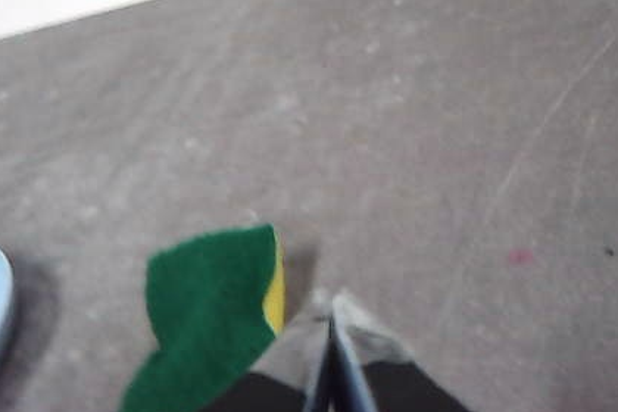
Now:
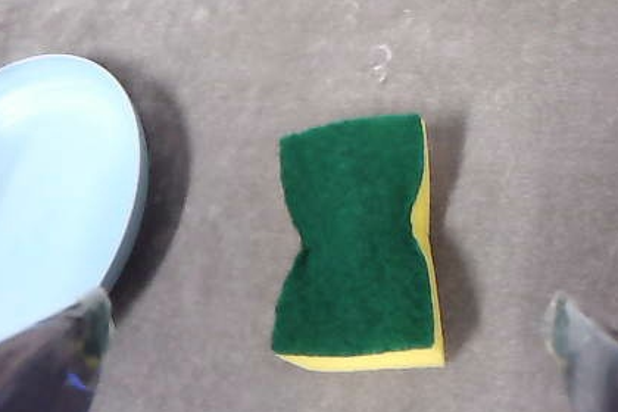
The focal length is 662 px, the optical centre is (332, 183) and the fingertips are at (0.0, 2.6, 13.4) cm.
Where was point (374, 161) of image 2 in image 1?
[232, 258]
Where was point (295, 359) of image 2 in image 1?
out of view
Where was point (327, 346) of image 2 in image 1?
[172, 407]
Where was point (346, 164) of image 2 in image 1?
[206, 263]
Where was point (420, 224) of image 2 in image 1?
[272, 314]
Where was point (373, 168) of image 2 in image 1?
[230, 264]
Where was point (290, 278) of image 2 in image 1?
[142, 370]
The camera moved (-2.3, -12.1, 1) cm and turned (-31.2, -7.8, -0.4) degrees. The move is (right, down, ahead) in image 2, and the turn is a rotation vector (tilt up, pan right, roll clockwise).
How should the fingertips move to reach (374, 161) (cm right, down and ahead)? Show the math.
Same point in image 1: (232, 258)
Lens distortion: small
With the camera's turn undone = (232, 258) rotated by (31.2, 7.8, 0.4) degrees = (321, -122)
Disparity in y = -122 - 161 = -283 px
Pixels from centre = -122 - 183 = -305 px
Depth = (focal length · move down - pixels from centre · move ahead) / disparity = (662 · (-12.1) - (-305) · 1) / (-283) = (-8010.2 - (-305)) / (-283) = -7705.2 / (-283) = 27.2 cm
Right of the camera = (x - centre x) · depth / focal length = (374 - 332) · 27.2 / 662 = 1.7 cm
Down from the camera = (y - centre y) · depth / focal length = (161 - 183) · 27.2 / 662 = -0.9 cm
Offset = (right, down, depth) - fingertips = (1.7, -0.9, 27.2) - (0.0, 2.6, 13.4) = (1.7, -3.5, 13.8) cm
Between the fingers? no
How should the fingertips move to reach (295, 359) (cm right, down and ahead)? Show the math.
Same point in image 1: out of view, so can't triangulate
Estimated depth ≈ 26.5 cm
Right of the camera = (x - centre x) · depth / focal length = (295 - 332) · 26.5 / 662 = -1.5 cm
Down from the camera = (y - centre y) · depth / focal length = (359 - 183) · 26.5 / 662 = 7.0 cm
Offset = (right, down, depth) - fingertips = (-1.5, 7.0, 26.5) - (0.0, 2.6, 13.4) = (-1.5, 4.4, 13.1) cm
Between the fingers? no
